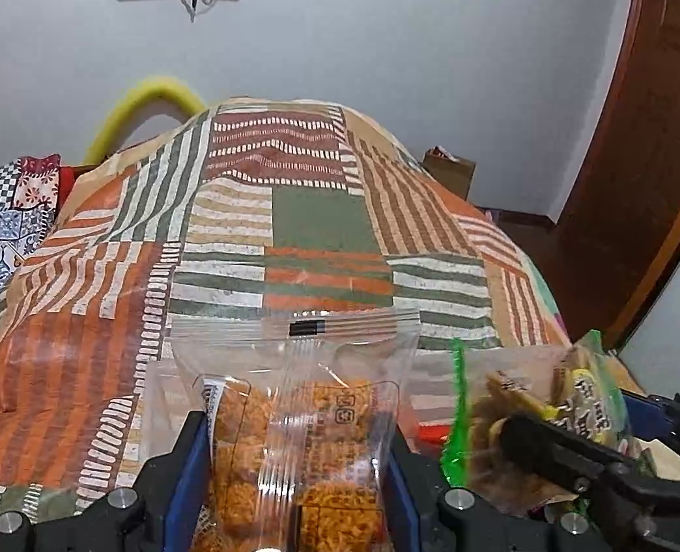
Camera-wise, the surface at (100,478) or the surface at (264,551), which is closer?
The surface at (264,551).
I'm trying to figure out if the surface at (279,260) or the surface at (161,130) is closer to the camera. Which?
The surface at (279,260).
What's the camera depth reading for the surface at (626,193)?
165.3 centimeters.
